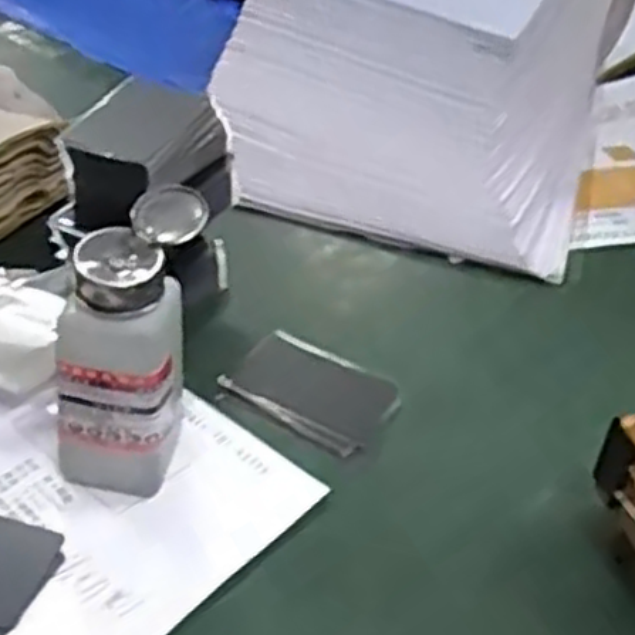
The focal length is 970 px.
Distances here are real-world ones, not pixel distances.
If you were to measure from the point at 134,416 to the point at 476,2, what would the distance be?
2.081 feet

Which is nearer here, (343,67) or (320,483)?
(320,483)

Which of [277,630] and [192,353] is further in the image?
[192,353]

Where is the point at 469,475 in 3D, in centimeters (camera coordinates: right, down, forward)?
(7.9, 8.2, 51.9)

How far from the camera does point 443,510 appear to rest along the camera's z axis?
49.8cm

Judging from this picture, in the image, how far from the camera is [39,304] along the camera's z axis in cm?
53.4

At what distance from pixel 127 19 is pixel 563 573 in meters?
0.807

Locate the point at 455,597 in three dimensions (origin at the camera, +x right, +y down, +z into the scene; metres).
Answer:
(0.063, 0.129, 0.461)

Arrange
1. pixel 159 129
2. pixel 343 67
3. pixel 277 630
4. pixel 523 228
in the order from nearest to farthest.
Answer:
pixel 277 630, pixel 159 129, pixel 523 228, pixel 343 67

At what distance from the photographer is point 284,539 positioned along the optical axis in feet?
1.543

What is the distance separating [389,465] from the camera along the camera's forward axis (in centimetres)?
51.8

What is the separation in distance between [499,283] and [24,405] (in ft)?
1.063

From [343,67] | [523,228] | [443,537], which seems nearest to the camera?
[443,537]

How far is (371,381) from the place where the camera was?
1.854 feet

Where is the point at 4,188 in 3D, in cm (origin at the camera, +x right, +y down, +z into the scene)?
(-20.6, -8.5, 62.1)

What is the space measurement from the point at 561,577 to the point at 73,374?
24.9cm

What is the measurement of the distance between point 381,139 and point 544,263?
156 millimetres

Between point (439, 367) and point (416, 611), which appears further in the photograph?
point (439, 367)

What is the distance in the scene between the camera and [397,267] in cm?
65.8

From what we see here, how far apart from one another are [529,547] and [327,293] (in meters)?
0.212

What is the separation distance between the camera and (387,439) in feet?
1.749

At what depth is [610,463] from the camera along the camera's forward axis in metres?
0.468

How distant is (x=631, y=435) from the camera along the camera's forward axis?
0.452 m
